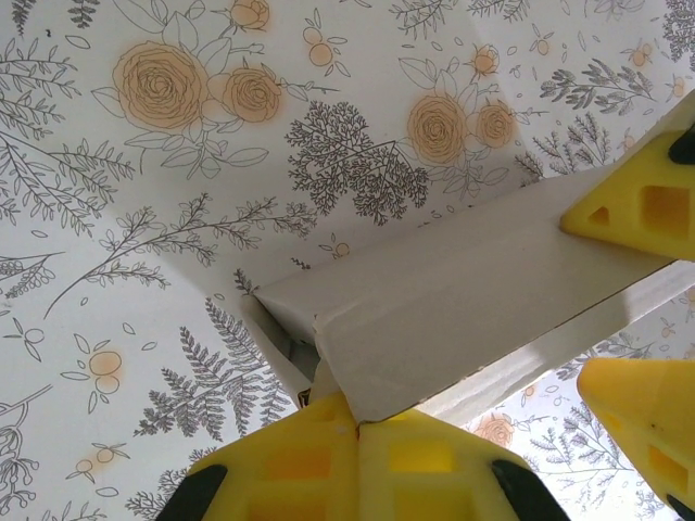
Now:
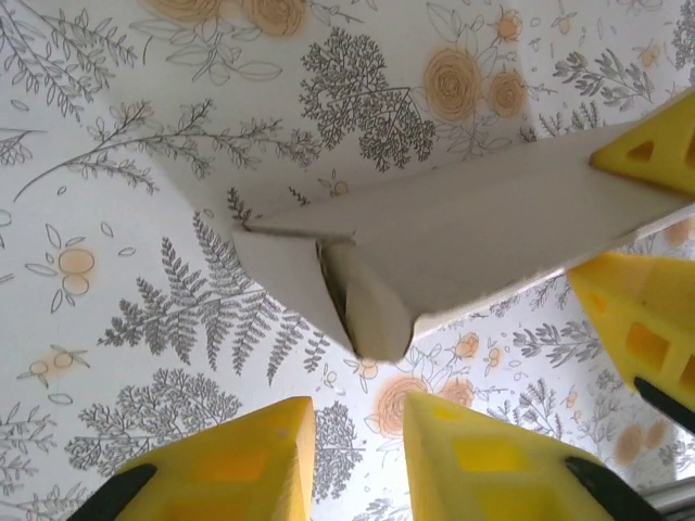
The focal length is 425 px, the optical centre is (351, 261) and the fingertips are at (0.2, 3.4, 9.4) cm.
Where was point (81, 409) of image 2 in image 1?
[127, 499]
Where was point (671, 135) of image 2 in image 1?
[625, 202]
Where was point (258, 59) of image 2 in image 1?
[245, 146]
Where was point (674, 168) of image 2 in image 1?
[633, 231]
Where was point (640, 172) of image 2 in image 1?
[603, 235]
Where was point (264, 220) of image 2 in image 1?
[271, 296]
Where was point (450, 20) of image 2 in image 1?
[424, 68]
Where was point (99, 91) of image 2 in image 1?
[105, 207]
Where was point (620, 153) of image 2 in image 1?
[583, 218]
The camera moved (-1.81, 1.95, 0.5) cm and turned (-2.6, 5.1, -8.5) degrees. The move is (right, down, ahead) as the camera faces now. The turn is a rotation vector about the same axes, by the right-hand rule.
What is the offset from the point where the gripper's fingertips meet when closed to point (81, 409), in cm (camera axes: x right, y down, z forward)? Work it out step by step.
In image 1: (127, 499)
Lens distortion: small
Without the rotation = (127, 499) rotated by (2.6, -5.1, 8.5) degrees = (49, 447)
Parallax in y = 447 - 409 = 38 px
Pixels from centre = 447 - 261 = 186 px
Depth = (focal length * move down - pixels from centre * move ahead) / parallax = (425 * 1.95 - 186 * 0.5) / 38 = (828.75 - 93) / 38 = 735.75 / 38 = 19.4 cm
Right of the camera ~ -12.5 cm
Down from the camera ~ 6.9 cm
From the fingertips = (right, down, depth) - fingertips = (-12.5, 6.9, 19.4) - (0.2, 3.4, 9.4) = (-12.7, 3.5, 10.0) cm
Between the fingers? no
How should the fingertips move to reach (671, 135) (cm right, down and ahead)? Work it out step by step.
In image 1: (625, 202)
Lens distortion: small
Without the rotation = (625, 202) rotated by (2.6, -5.1, 8.5) degrees = (582, 222)
Parallax in x = 582 - 671 = -89 px
Pixels from centre = 582 - 351 = 231 px
Depth = (focal length * move right - pixels from centre * move ahead) / parallax = (425 * (-1.81) - 231 * 0.5) / (-89) = (-769.25 - 115.5) / (-89) = -884.75 / (-89) = 9.9 cm
Right of the camera = (x - centre x) * depth / focal length = (671 - 351) * 9.9 / 425 = 7.5 cm
Down from the camera = (y - centre y) * depth / focal length = (135 - 261) * 9.9 / 425 = -2.9 cm
From the fingertips = (right, down, depth) - fingertips = (7.5, -2.9, 9.9) - (0.2, 3.4, 9.4) = (7.3, -6.3, 0.5) cm
Between the fingers? no
